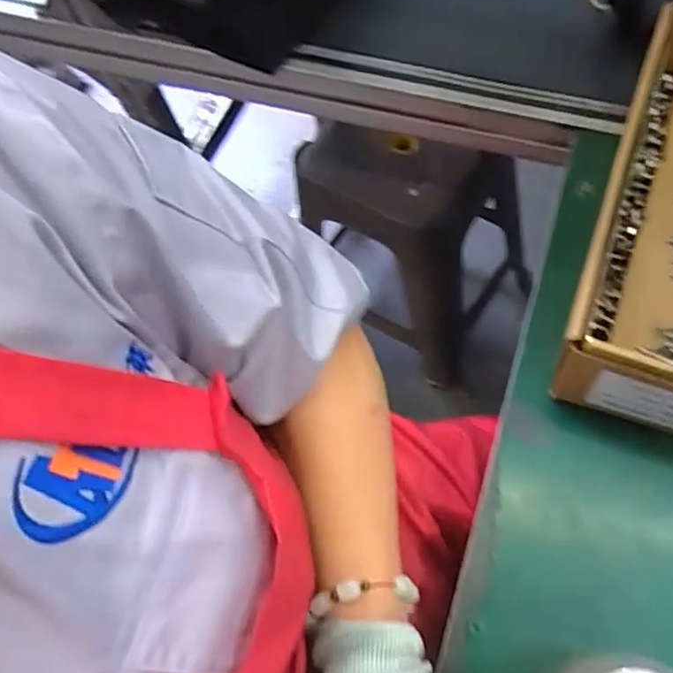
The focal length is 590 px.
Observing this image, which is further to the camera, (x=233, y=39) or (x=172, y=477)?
(x=233, y=39)

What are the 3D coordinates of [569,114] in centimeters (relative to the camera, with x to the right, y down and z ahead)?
(24.8, -23.1, 59.6)

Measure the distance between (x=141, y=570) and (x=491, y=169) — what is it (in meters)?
0.796

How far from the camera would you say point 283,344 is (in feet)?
0.940

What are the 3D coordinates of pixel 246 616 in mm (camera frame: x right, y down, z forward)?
(-31, 106, 227)

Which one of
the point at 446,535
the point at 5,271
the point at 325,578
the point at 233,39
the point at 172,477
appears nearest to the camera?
the point at 5,271

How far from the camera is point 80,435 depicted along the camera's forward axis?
0.197 meters

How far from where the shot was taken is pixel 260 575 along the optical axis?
0.232 m

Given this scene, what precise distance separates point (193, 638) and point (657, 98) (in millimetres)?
574

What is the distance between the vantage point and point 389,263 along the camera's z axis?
104.3cm

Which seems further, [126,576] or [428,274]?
[428,274]

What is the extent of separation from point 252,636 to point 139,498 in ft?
0.234

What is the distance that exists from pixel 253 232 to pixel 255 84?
51.2cm

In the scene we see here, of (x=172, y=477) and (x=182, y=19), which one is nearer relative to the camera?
(x=172, y=477)

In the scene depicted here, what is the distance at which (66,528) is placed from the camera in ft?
0.630

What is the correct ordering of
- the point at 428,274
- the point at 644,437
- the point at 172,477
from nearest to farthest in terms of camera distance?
the point at 172,477 < the point at 644,437 < the point at 428,274

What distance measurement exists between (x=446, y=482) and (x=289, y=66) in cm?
47.8

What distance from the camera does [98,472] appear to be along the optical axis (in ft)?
0.668

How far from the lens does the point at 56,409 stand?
19.2 cm

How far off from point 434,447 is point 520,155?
34.6 cm

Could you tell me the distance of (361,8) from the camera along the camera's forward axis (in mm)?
761

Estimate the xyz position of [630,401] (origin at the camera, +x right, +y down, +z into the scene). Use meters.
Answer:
(0.213, 0.047, 0.391)

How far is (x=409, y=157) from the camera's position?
94.8 centimetres
